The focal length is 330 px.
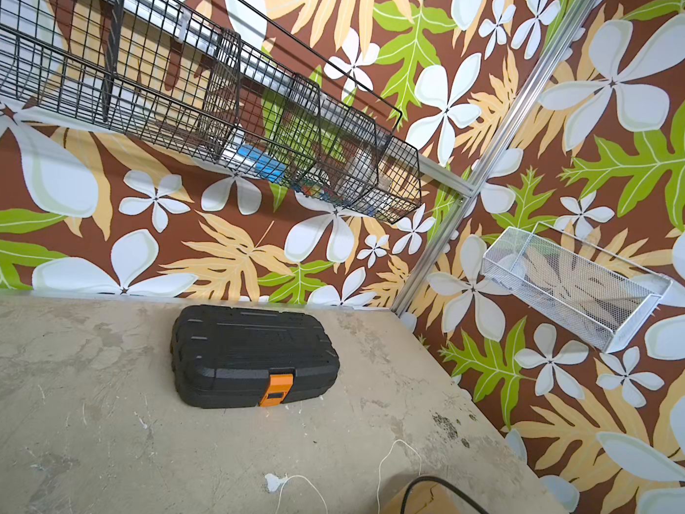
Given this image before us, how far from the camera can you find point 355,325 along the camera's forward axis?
2.486 ft

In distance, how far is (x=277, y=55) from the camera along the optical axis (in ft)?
1.55

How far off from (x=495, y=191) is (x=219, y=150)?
0.70 m

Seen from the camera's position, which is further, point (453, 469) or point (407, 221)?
point (407, 221)

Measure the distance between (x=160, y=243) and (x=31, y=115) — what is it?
0.21 m

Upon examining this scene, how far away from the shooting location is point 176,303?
552mm

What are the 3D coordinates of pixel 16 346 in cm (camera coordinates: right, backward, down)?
(-36.1, -36.1, 9.4)

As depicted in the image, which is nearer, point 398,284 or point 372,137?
point 372,137

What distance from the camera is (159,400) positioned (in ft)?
1.28

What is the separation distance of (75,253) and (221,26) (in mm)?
361

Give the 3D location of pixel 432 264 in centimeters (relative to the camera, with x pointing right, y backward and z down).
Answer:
(25.4, -93.2, 2.2)

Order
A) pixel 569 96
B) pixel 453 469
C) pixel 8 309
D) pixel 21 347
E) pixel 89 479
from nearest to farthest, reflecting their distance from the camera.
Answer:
pixel 89 479 < pixel 21 347 < pixel 8 309 < pixel 453 469 < pixel 569 96

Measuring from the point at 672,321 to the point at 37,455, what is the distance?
2.887 ft

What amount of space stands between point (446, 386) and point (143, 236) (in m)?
0.66

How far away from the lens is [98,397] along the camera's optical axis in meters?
0.36

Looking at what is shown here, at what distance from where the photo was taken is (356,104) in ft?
1.89

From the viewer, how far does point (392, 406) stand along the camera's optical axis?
0.59m

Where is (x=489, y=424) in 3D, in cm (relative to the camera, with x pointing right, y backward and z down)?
(31.1, -68.8, 33.2)

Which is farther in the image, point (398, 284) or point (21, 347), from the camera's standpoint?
point (398, 284)

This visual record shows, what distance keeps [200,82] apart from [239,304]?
382mm

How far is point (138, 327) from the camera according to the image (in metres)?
0.46

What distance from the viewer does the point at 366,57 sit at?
542mm

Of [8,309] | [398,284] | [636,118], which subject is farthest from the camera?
[398,284]
